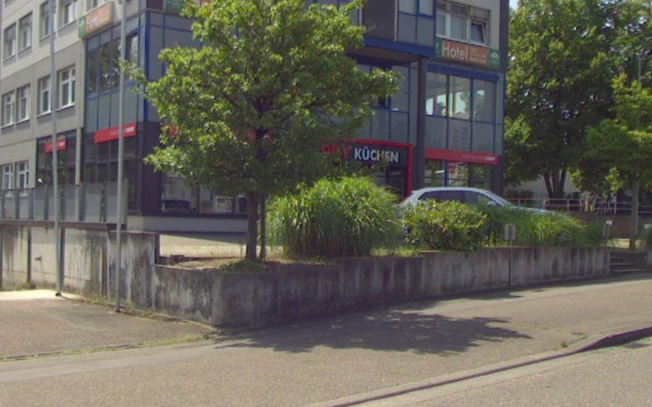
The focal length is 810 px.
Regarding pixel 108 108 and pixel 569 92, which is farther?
pixel 569 92

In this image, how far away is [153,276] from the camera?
13.4m

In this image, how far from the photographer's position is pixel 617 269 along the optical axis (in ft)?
73.5

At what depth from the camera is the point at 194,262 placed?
12.9 metres

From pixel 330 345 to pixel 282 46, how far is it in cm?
454

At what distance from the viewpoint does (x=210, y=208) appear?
1194 inches

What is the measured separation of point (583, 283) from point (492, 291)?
10.4 feet

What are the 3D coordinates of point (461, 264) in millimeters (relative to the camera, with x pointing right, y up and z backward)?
(2601, -1157, -16384)

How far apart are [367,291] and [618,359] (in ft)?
17.3

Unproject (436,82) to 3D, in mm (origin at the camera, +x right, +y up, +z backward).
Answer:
(5150, 5572, -40060)

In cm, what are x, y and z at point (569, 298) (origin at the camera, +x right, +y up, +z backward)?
(429, -164, -1513)

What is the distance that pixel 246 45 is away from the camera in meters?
11.6

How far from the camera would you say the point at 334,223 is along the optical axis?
46.1 feet

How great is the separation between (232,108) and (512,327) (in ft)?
15.8

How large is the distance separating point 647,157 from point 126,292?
17.2 meters

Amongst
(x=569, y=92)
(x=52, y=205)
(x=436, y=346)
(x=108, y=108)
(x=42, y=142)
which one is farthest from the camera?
(x=569, y=92)

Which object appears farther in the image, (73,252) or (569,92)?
(569,92)

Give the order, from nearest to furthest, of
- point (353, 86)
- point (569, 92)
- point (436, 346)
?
point (436, 346) < point (353, 86) < point (569, 92)

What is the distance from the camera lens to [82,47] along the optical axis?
3169 cm

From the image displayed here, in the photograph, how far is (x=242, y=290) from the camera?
38.9 ft

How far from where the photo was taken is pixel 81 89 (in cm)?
3157

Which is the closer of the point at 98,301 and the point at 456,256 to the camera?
the point at 98,301

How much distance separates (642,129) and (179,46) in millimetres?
16369
